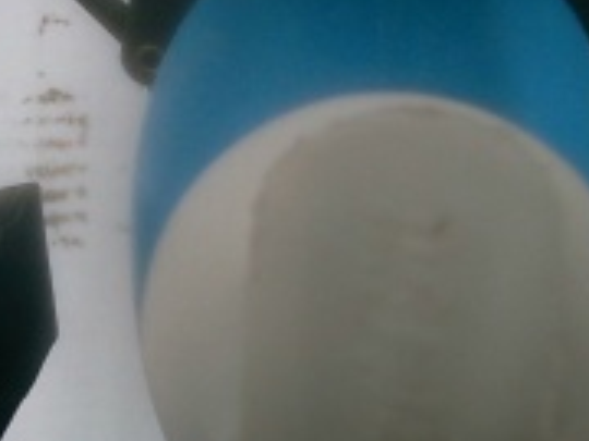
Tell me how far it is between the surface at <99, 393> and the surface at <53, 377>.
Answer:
0.9 inches
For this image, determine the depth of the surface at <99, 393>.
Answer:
12.9 inches
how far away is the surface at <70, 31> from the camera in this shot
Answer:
12.3 inches
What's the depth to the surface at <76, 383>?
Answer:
12.9 inches
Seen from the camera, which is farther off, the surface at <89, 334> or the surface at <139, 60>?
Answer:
the surface at <89, 334>
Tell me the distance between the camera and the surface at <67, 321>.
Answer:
12.8 inches
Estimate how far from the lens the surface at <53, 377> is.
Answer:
13.0 inches
